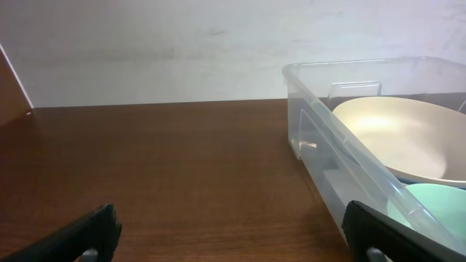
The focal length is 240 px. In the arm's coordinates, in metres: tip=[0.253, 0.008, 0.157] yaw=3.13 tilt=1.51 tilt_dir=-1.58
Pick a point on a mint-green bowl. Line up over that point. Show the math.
Mint-green bowl: pixel (437, 207)
Spot straight below the gripper: below the picture
Gap right in the picture ≈ 0.205 m
Gap up in the picture ≈ 0.103 m
Picture right, in the arm's axes = (cos(yaw), sin(yaw)) = (cos(3.13), sin(3.13)) = (-1.000, 0.012)
Picture up, in the arm's axes = (-sin(yaw), cos(yaw)) = (-0.012, -1.000)
Move = gap right * picture right + gap up * picture up = 0.205 * (-1.000, 0.012) + 0.103 * (-0.012, -1.000) = (-0.206, -0.101) m
Goal = tip + move = (0.253, 0.008) + (-0.206, -0.101) = (0.047, -0.093) m
Length of the move = sqrt((-0.206)^2 + (-0.101)^2) = 0.229 m
Lined up already (within 0.02 m)? 0.229 >= 0.02, so no
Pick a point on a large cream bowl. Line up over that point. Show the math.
Large cream bowl: pixel (397, 135)
Spot straight below the gripper: below the picture
Gap right in the picture ≈ 0.265 m
Gap up in the picture ≈ 0.267 m
Picture right, in the arm's axes = (cos(yaw), sin(yaw)) = (cos(3.13), sin(3.13)) = (-1.000, 0.012)
Picture up, in the arm's axes = (-sin(yaw), cos(yaw)) = (-0.012, -1.000)
Move = gap right * picture right + gap up * picture up = 0.265 * (-1.000, 0.012) + 0.267 * (-0.012, -1.000) = (-0.268, -0.264) m
Goal = tip + move = (0.253, 0.008) + (-0.268, -0.264) = (-0.015, -0.256) m
Length of the move = sqrt((-0.268)^2 + (-0.264)^2) = 0.376 m
Lined up already (within 0.02 m)? 0.376 >= 0.02, so no
